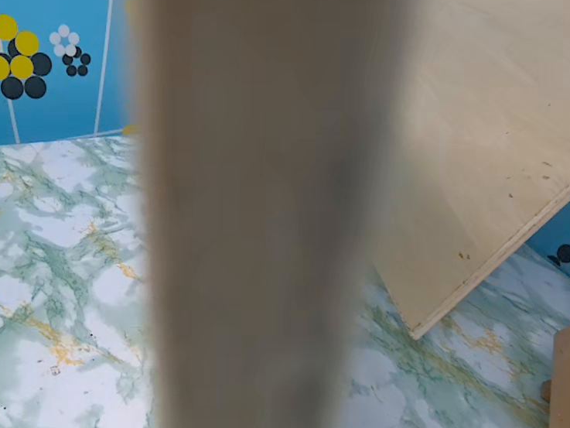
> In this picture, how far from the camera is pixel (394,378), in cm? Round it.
Estimated at 44 cm.
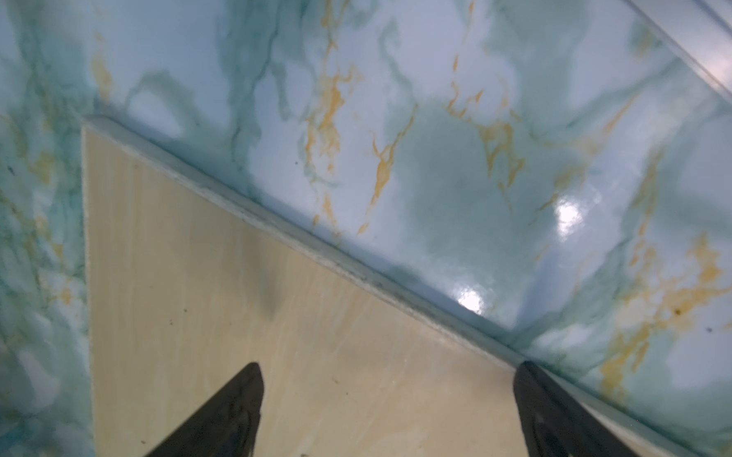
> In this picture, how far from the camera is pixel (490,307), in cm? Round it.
Estimated at 10 cm.
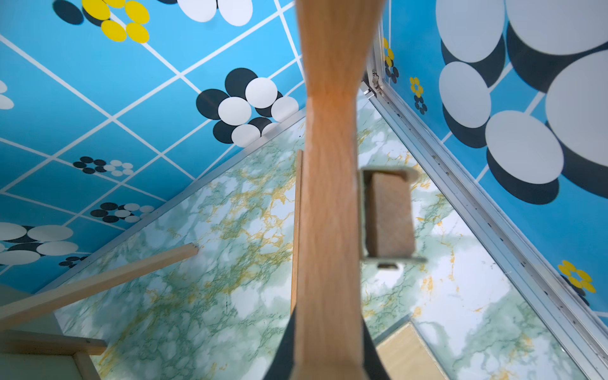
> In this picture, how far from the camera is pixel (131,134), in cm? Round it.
Estimated at 33 cm.
